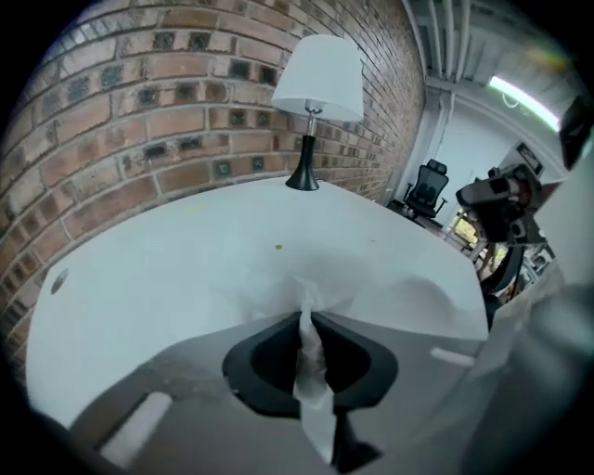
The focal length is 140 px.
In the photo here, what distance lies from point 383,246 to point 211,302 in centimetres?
24.7

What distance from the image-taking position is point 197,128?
0.669 feet

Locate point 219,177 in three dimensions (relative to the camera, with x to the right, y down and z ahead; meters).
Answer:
(-0.203, -0.164, 0.304)

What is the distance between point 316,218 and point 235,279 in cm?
17.2

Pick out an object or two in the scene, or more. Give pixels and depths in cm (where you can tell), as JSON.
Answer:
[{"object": "lamp", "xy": [316, 94]}, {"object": "crumpled white tissue", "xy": [313, 372]}, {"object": "white table", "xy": [168, 270]}, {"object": "office chair", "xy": [426, 186], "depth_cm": 162.7}]

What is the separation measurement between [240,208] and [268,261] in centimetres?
14.3

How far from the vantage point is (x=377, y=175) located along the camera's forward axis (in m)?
1.122

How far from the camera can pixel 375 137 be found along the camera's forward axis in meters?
0.737

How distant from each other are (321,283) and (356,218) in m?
0.183

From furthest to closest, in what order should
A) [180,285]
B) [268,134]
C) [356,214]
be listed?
[268,134] → [356,214] → [180,285]

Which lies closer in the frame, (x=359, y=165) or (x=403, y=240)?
(x=403, y=240)

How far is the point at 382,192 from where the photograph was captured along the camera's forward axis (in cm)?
159.0

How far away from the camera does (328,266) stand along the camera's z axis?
0.545 feet

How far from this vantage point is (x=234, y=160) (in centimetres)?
30.6

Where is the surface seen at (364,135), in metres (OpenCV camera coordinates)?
(0.361, -0.610, 0.643)

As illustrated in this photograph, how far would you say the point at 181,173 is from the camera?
23.3 centimetres

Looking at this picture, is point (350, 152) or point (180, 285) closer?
point (180, 285)

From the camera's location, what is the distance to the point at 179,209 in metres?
0.224
